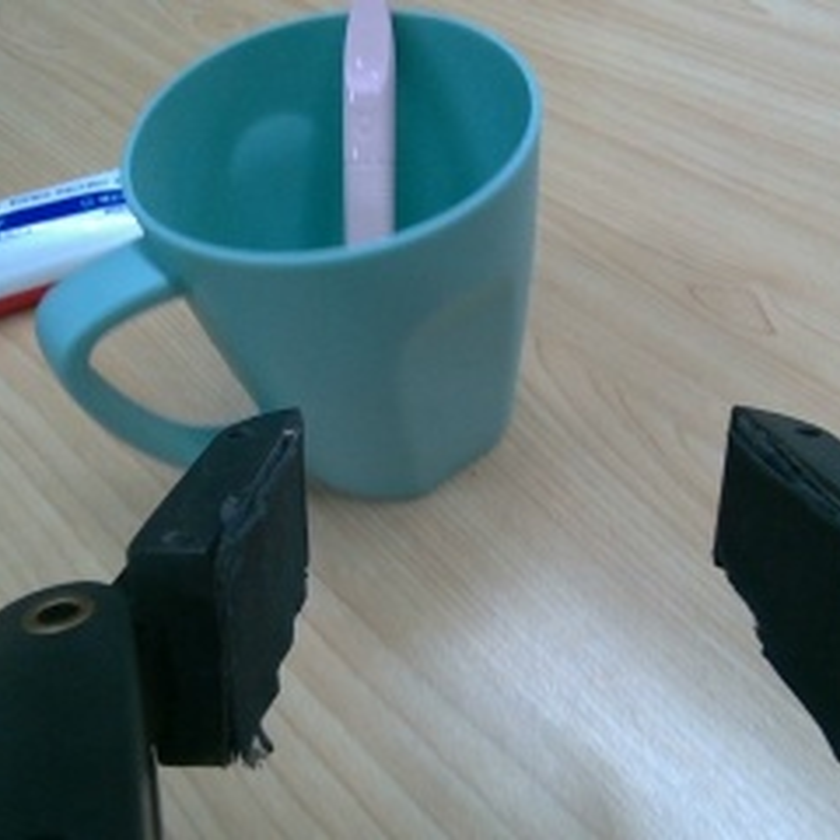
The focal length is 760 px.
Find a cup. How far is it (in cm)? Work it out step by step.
Location: (365, 334)
Edges: (138, 218), (530, 274)
Apparent size = sqrt((530 - 138)^2 + (274 - 218)^2) = 396 px
True size: about 8.2 cm
Distance from the camera = focal length * true size / apparent size = 760 * 8.2 / 396 = 15.7 cm
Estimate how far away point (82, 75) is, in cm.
37.1
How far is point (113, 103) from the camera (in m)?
0.35
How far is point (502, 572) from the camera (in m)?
0.20
